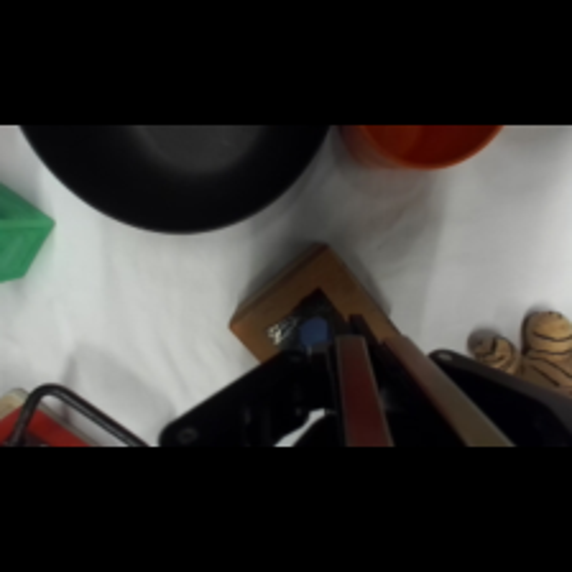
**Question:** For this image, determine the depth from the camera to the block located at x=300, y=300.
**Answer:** The camera is 21 centimeters from the block located at x=300, y=300.

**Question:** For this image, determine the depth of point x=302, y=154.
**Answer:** The camera is 18 centimeters from point x=302, y=154.

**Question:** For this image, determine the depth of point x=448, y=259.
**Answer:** The camera is 24 centimeters from point x=448, y=259.

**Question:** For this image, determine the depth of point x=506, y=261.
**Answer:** The camera is 24 centimeters from point x=506, y=261.

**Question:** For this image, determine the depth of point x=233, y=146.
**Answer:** The camera is 22 centimeters from point x=233, y=146.

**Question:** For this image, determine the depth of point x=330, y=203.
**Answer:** The camera is 23 centimeters from point x=330, y=203.

